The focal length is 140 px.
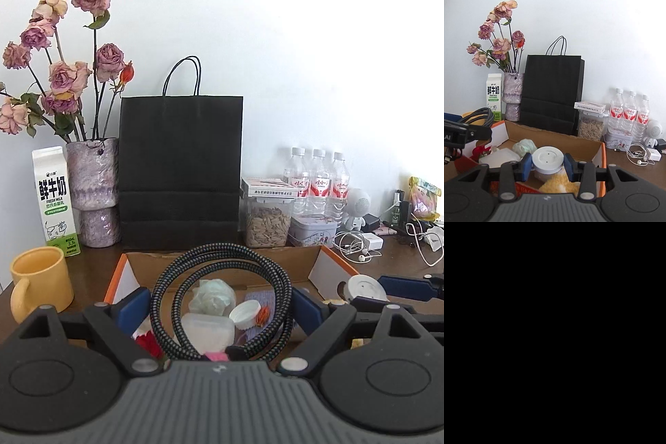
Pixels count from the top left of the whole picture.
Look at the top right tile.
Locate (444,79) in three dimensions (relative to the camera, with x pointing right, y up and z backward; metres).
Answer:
(-1.137, 0.372, -1.032)

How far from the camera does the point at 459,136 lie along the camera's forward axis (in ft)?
0.345

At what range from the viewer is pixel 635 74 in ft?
1.674

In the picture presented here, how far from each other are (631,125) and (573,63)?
1.136 feet

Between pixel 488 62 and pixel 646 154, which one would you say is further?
pixel 488 62

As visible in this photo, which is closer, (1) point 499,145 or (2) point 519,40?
(1) point 499,145

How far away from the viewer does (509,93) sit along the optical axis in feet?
1.979

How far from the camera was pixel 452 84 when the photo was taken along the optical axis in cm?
97.5

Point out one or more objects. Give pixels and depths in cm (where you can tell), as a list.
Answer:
- open cardboard box [566,138]: 37.8 cm
- yellow plush [560,182]: 20.9 cm
- cable [482,116]
- round white lid [548,157]: 14.0 cm

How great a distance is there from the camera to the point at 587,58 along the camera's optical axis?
57.5cm

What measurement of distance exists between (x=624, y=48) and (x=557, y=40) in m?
0.310

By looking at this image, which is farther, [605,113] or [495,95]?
[495,95]

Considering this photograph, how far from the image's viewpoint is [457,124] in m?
0.109

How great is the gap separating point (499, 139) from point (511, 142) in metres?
0.042

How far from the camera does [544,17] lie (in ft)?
1.959

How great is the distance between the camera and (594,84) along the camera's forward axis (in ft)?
1.924

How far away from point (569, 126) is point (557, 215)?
498mm

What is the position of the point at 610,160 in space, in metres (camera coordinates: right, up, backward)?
(0.184, -0.154, -0.392)
